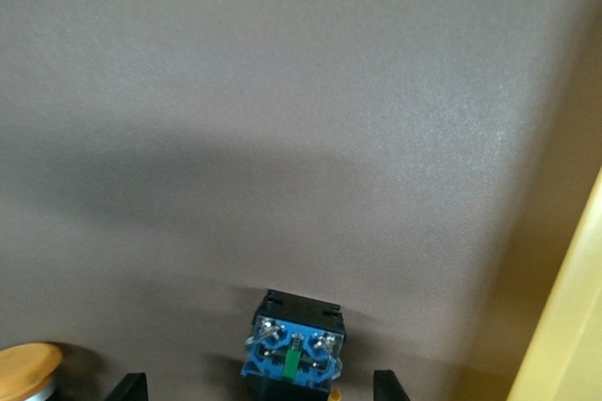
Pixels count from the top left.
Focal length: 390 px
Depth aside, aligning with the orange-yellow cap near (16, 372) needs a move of 104 mm left and 4 mm up.
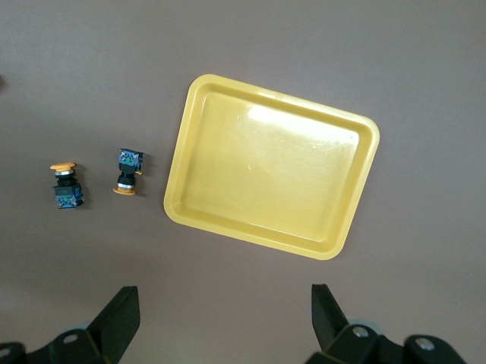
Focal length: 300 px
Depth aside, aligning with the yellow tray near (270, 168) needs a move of 61 mm right and 43 mm up.
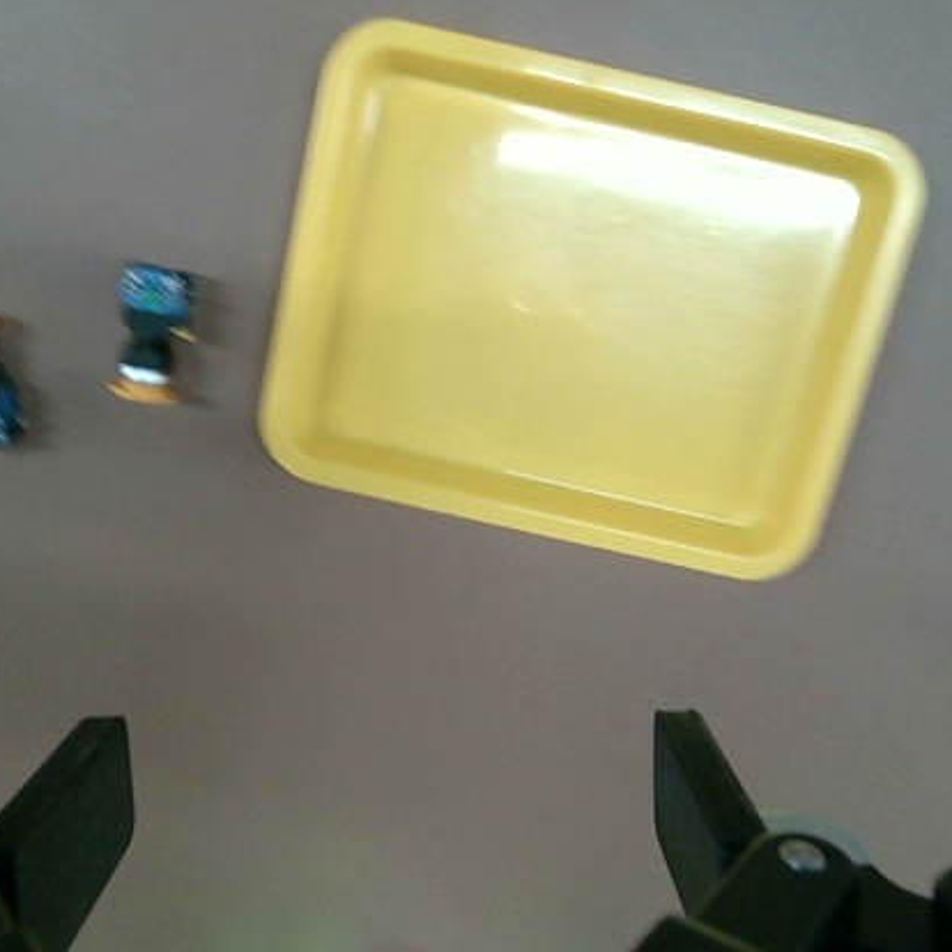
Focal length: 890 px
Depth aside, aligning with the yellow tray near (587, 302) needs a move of 95 mm right and 77 mm up.
